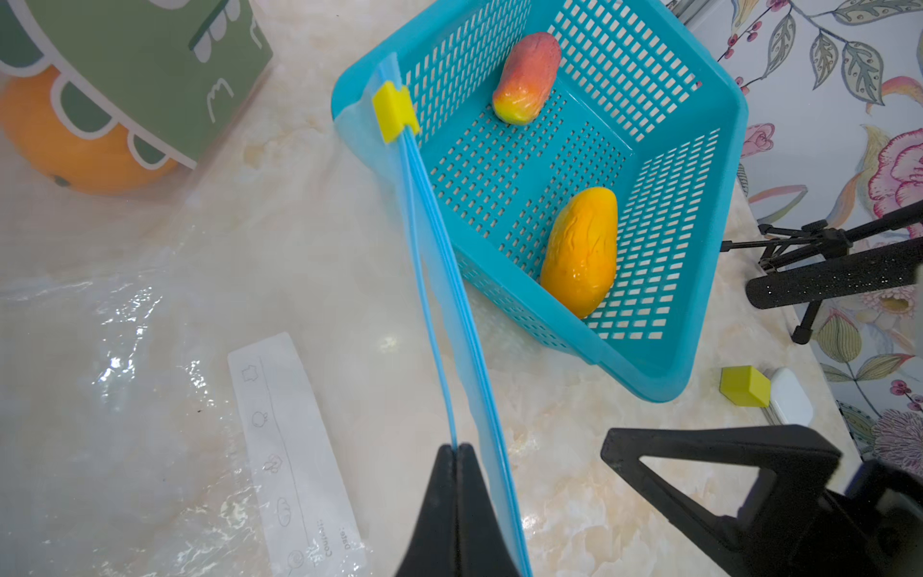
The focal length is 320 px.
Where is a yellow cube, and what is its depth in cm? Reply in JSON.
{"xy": [744, 384], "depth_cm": 34.1}
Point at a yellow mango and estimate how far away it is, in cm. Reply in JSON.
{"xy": [582, 250], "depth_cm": 26.6}
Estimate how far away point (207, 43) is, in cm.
19.7
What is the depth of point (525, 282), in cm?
17.4
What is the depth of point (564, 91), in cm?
39.2
